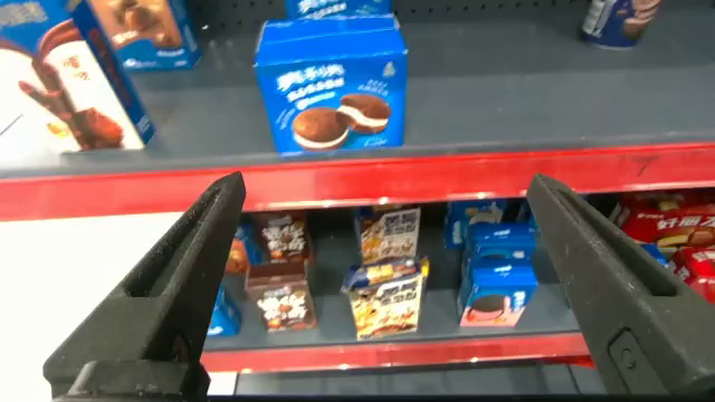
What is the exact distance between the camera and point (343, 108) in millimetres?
274

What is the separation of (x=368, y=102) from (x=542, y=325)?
504mm

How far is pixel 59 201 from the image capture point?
31.7 centimetres

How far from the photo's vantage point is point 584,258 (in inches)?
3.68

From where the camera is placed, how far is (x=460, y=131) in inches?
12.31

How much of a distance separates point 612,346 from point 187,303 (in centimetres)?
9.8

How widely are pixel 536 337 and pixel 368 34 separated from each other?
54.1 centimetres

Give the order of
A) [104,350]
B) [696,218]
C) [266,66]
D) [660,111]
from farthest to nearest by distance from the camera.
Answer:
1. [696,218]
2. [660,111]
3. [266,66]
4. [104,350]

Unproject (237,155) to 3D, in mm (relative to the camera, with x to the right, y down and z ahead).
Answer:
(-100, -42, 307)

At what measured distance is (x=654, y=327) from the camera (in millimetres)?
71

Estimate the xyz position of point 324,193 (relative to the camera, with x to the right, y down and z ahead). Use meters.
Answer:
(-0.027, -0.010, 0.301)

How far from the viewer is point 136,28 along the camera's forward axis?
0.43 metres

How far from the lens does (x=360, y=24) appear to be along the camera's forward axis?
28.5 cm

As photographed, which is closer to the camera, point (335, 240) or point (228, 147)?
point (228, 147)

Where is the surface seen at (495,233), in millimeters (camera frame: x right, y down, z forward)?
(220, 44, 579)

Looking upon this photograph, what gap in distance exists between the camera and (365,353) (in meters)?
0.61

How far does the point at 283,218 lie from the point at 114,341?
1.936ft

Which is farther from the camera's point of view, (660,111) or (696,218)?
(696,218)

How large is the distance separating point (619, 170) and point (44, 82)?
18.07 inches

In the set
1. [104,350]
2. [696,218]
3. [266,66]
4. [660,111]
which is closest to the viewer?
[104,350]

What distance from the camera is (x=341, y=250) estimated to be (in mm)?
733

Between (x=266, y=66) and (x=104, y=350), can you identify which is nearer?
(x=104, y=350)

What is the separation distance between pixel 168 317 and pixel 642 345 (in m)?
0.10
